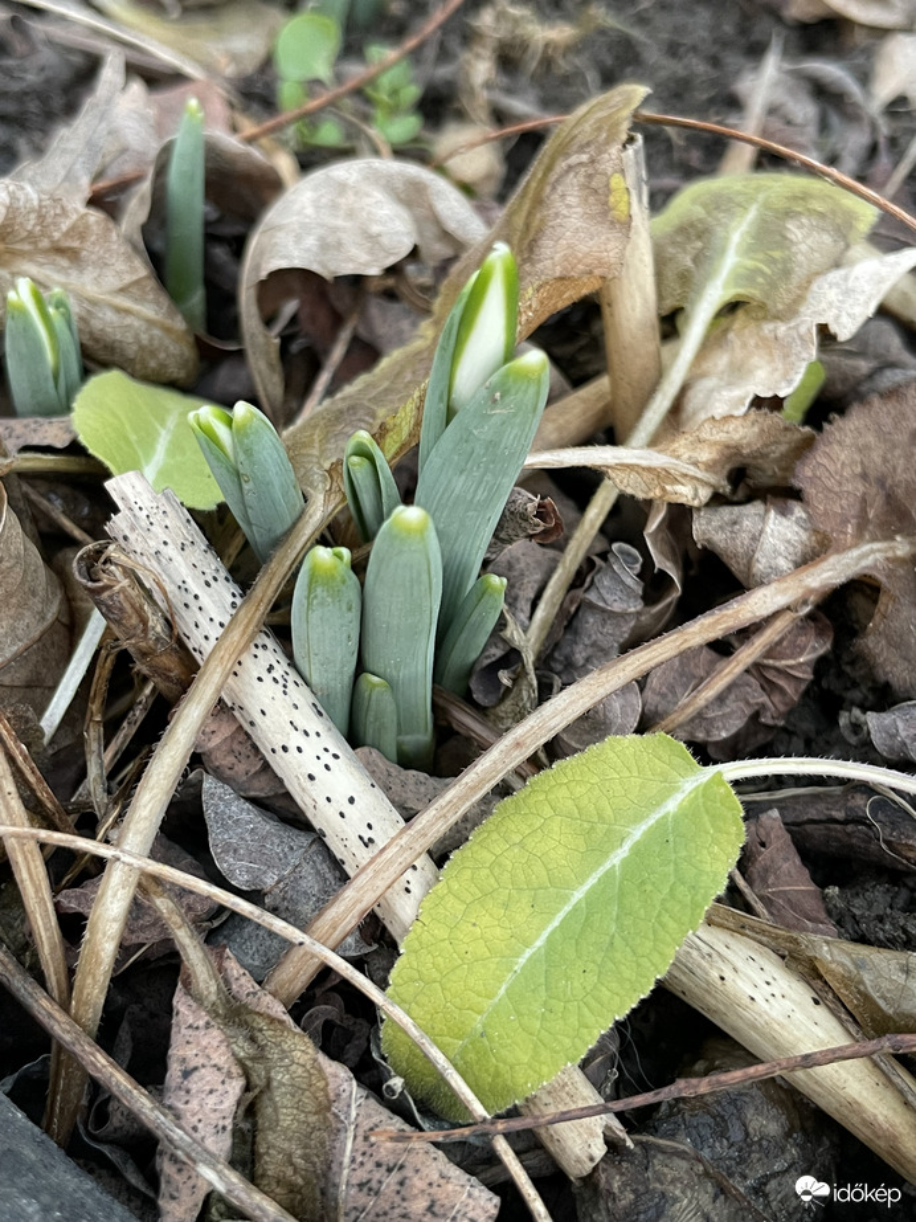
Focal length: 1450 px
Ranking the green sprout at (432,530) and the small green seedling at (187,217) by distance from the camera, which comes out farther? -> The small green seedling.
Any idea how far the green leaf at (560,915) is from the dry brown leaf at (551,276)? -> 3.3 in.
distance the green sprout at (432,530) and the small green seedling at (187,217) -> 3.6 in.
How long is it, the small green seedling at (187,217)? -> 1.4 in.
The green sprout at (432,530), length end to end? -> 2.4 in.
the green sprout at (432,530) how wide -> 0.8 in.
How much jaw opening does the green leaf at (560,915) require? -> 1.1 in.
